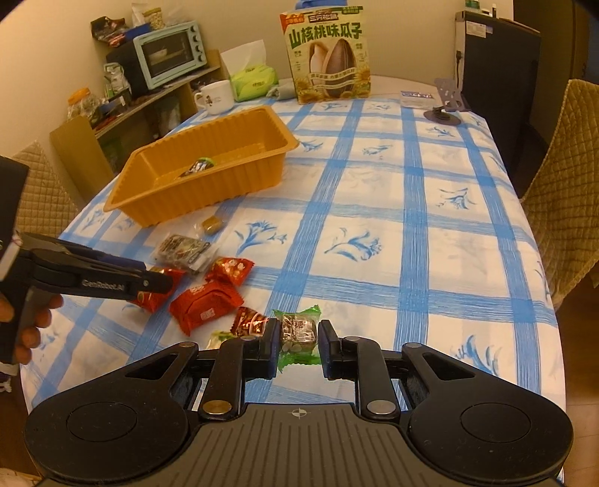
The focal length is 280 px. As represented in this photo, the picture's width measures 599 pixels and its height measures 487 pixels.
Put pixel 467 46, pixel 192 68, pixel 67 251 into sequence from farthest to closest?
pixel 192 68 → pixel 467 46 → pixel 67 251

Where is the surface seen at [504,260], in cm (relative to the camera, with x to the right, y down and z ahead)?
(22.4, 0.2, 24.5)

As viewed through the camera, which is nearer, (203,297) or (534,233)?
(203,297)

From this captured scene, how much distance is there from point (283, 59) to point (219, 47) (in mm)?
384

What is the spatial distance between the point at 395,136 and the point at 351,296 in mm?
340

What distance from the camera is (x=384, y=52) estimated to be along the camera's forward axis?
968 millimetres

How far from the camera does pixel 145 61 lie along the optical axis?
2.929 feet

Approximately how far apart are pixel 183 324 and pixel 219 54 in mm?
1586

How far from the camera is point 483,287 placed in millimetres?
231

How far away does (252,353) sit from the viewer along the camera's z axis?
0.092 metres

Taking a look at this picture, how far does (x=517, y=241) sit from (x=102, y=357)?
1.596 feet

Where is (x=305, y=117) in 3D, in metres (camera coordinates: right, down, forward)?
(0.014, -0.307, 0.552)

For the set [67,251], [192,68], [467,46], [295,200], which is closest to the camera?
[67,251]

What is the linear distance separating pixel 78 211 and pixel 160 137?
0.654m

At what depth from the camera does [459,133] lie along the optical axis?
1.448 feet

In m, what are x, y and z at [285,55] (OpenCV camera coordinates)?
(-0.067, -1.028, 1.141)

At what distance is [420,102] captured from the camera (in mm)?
530

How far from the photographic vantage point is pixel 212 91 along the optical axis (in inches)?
24.31

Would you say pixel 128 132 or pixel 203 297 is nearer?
pixel 203 297

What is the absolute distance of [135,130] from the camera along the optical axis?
125.6 centimetres

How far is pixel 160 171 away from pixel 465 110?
24.68 inches

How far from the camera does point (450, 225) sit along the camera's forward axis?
11.37 inches
